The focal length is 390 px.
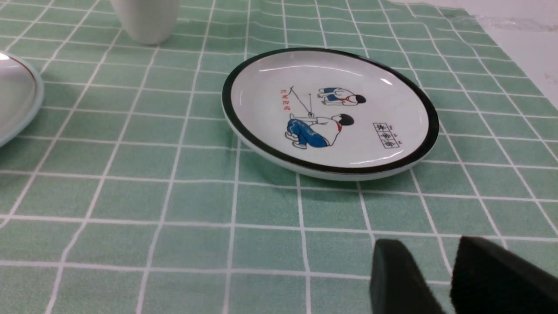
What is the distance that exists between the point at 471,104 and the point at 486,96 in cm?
3.0

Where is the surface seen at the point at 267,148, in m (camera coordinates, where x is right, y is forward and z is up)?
(-0.015, 0.304, 0.012)

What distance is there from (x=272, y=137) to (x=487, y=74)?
0.299 metres

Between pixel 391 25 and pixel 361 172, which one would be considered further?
pixel 391 25

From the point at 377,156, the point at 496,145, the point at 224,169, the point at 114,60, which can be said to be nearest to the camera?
the point at 224,169

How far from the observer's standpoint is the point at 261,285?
0.797 feet

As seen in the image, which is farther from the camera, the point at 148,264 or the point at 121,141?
the point at 121,141

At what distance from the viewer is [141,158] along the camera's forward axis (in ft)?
1.021

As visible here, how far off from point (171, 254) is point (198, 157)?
92 mm

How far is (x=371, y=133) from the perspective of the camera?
14.09 inches

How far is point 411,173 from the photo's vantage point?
33.4 centimetres

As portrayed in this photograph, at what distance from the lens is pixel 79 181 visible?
28.8 centimetres

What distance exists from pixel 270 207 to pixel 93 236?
118 millimetres

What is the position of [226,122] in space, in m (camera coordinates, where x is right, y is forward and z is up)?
(-0.054, 0.356, 0.038)

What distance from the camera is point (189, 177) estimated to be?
30.2 cm

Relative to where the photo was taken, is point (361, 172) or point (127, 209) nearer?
point (127, 209)

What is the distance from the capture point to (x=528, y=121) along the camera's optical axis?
1.358 ft

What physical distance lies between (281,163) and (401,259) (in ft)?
0.674

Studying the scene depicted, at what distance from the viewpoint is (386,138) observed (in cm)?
35.5

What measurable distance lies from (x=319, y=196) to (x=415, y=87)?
0.555ft

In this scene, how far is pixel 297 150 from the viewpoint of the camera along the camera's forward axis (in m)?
0.330

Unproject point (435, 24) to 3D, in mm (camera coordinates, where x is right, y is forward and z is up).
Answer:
(211, 566, 199)

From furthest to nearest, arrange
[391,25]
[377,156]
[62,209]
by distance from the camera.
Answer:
1. [391,25]
2. [377,156]
3. [62,209]
